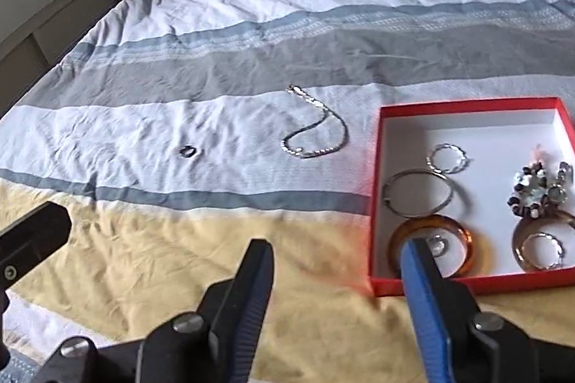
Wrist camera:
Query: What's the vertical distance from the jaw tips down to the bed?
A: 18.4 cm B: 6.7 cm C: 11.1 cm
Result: A
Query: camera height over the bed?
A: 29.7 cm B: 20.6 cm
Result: A
